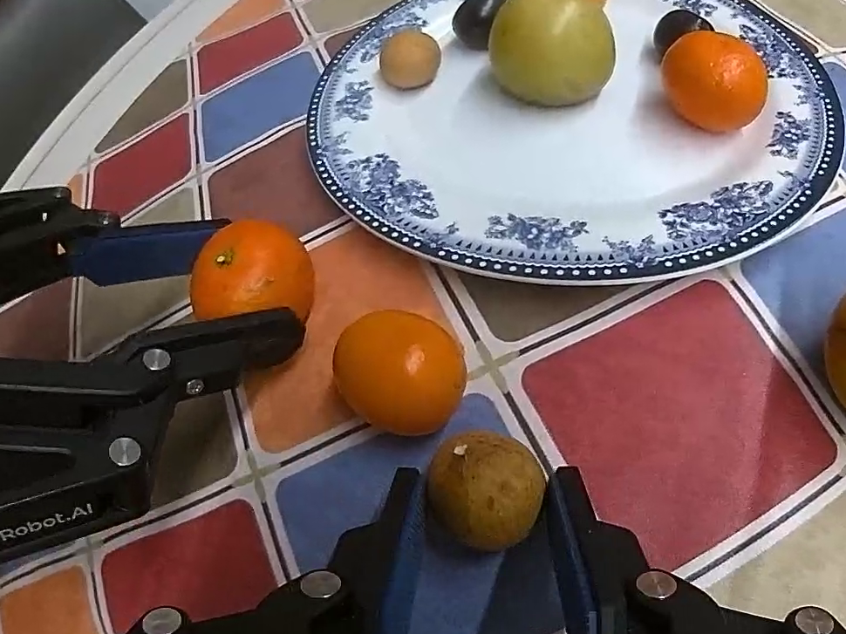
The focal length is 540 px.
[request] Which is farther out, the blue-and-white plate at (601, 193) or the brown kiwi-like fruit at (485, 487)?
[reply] Comparing the brown kiwi-like fruit at (485, 487) and the blue-and-white plate at (601, 193), the more distant object is the blue-and-white plate.
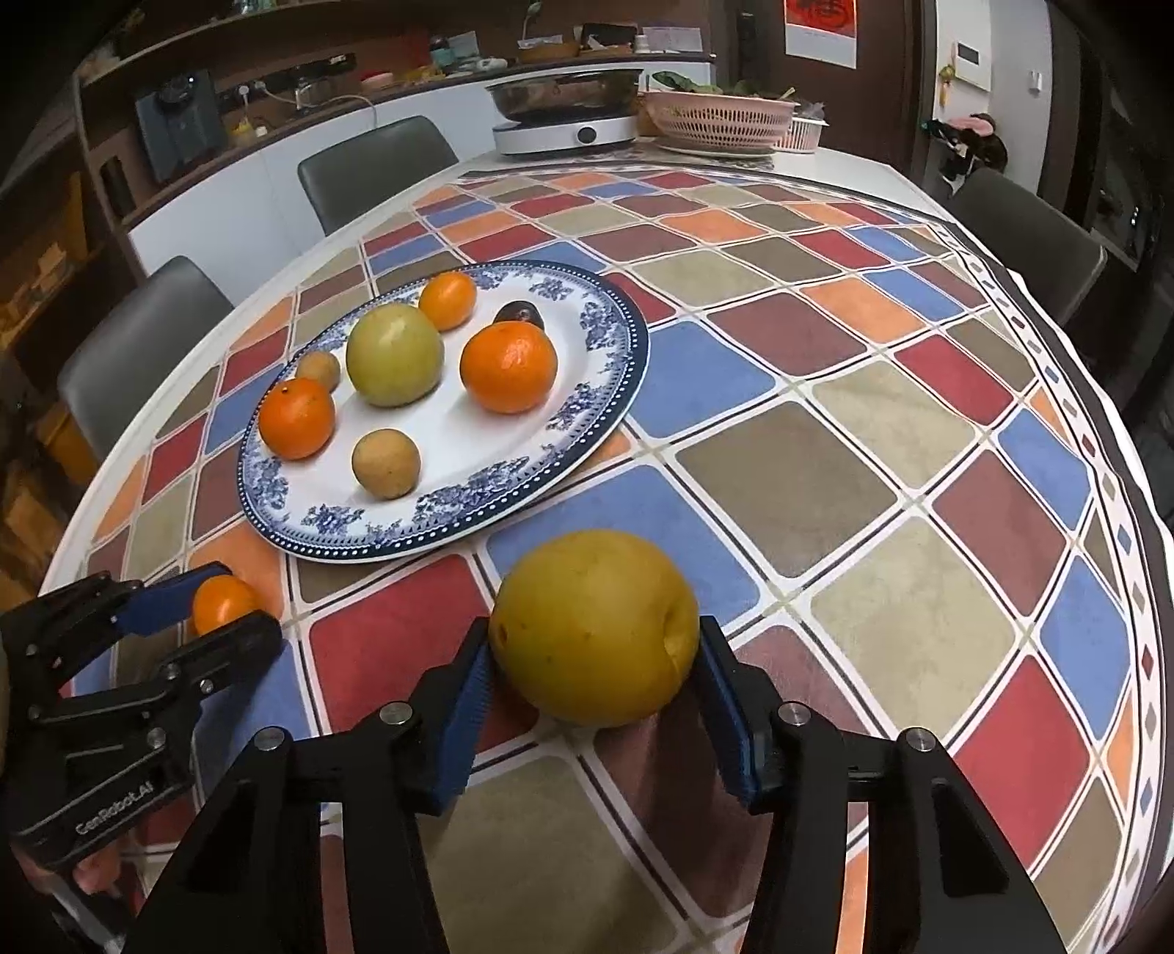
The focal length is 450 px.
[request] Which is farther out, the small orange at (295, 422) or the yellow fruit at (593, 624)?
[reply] Comparing the yellow fruit at (593, 624) and the small orange at (295, 422), the more distant object is the small orange.
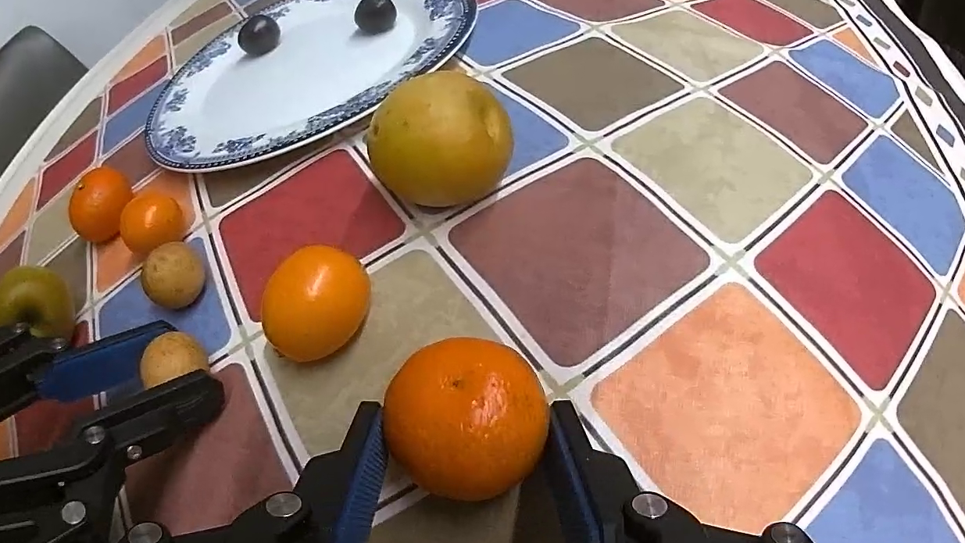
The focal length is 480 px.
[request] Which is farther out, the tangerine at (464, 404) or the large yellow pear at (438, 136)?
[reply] Comparing the large yellow pear at (438, 136) and the tangerine at (464, 404), the more distant object is the large yellow pear.
